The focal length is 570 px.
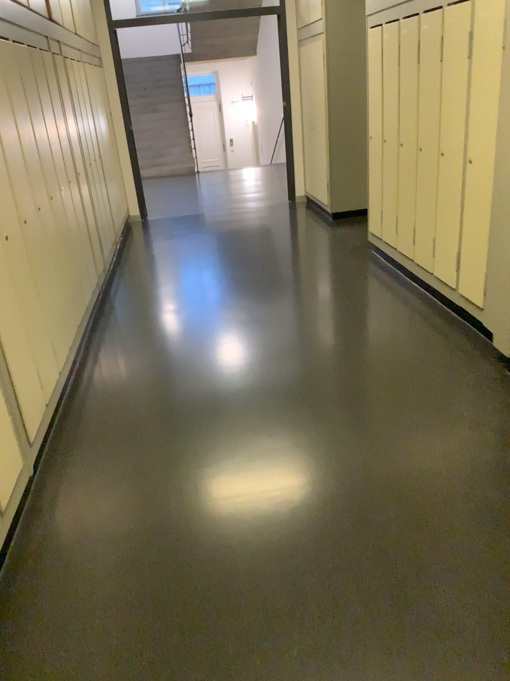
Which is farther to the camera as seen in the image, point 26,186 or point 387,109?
point 387,109

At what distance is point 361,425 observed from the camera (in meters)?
2.60

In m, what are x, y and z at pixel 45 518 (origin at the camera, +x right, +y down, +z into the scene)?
(-0.81, 0.72, 2.19)

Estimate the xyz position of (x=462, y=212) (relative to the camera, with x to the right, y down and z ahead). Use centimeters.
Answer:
(120, -69, 325)

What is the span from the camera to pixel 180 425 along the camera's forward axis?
2729 millimetres

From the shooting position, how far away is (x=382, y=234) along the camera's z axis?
4.70 m

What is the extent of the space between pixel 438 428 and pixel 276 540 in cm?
95

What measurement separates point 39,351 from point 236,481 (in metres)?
1.06

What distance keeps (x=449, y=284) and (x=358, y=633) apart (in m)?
2.45

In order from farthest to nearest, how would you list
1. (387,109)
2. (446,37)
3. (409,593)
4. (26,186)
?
(387,109) > (446,37) > (26,186) > (409,593)

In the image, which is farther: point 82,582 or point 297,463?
point 297,463

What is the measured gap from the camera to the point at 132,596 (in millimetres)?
1822

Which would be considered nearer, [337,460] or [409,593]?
[409,593]

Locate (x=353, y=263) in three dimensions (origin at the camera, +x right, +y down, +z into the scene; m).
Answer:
(0.85, -0.60, 4.84)

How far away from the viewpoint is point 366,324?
3615 mm

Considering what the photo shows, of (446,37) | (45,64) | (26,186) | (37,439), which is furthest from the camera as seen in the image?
(45,64)

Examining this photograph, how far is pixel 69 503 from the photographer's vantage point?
2268 millimetres

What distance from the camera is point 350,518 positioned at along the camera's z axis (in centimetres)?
205

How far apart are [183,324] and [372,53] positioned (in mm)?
2471

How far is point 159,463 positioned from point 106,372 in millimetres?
1038

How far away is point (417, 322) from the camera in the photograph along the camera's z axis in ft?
11.8

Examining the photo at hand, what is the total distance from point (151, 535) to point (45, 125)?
2401 millimetres

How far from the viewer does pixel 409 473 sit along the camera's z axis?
2.25 metres
